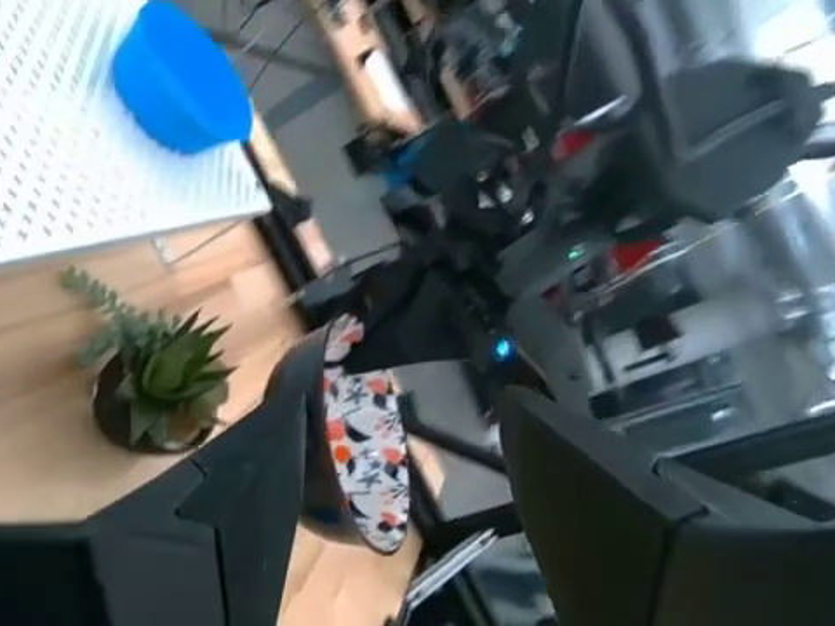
Operator: After a pan to centre the potted plant that goes twice as far as needed, on which side of centre does the potted plant end up, right or left?
a: right b: left
Robot: a
Operator: Which side of the gripper, from the camera's view, would a correct description put the potted plant on, left or right?
a: right b: left
Robot: b
